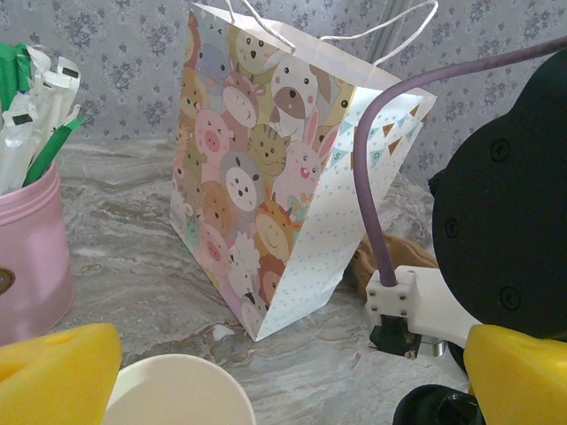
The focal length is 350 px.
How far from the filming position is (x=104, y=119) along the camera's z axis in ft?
1.972

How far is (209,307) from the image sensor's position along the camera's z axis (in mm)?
381

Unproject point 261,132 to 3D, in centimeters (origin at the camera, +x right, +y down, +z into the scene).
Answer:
(-2.2, -6.8, 29.3)

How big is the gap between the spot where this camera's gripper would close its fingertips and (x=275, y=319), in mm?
271

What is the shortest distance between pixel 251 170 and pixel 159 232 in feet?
0.665

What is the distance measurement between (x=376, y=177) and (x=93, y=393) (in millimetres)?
262

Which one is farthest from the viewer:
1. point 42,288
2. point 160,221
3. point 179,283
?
point 160,221

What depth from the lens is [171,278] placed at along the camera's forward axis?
0.399 meters

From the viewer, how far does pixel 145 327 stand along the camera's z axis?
13.51 inches

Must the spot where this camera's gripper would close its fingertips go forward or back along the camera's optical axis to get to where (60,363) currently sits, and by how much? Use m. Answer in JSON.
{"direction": "back", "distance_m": 0.022}

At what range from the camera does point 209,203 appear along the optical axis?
1.255ft

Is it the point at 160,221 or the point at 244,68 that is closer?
the point at 244,68

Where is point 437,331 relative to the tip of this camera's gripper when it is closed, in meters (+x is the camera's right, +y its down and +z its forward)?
(0.068, 0.020, 0.068)

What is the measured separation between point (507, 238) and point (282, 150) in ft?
0.684

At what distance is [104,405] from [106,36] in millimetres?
594

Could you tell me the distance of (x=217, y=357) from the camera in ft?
1.111

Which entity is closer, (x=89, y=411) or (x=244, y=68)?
(x=89, y=411)

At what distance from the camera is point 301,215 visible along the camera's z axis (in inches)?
10.82

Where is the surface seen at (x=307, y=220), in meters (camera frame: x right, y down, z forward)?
(0.016, 0.006, 0.277)

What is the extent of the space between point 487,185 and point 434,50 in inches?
32.90

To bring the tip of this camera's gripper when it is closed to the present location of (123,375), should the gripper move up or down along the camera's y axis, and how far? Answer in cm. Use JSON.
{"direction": "down", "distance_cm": 5.1}

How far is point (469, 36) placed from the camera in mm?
727

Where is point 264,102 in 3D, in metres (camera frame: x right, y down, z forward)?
(-0.019, -0.089, 0.280)

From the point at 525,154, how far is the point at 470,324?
0.348 feet

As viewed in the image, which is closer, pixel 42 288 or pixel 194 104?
pixel 42 288

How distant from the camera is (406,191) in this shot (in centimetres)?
75.1

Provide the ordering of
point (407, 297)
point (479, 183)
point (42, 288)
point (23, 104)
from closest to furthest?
point (479, 183) < point (407, 297) < point (23, 104) < point (42, 288)
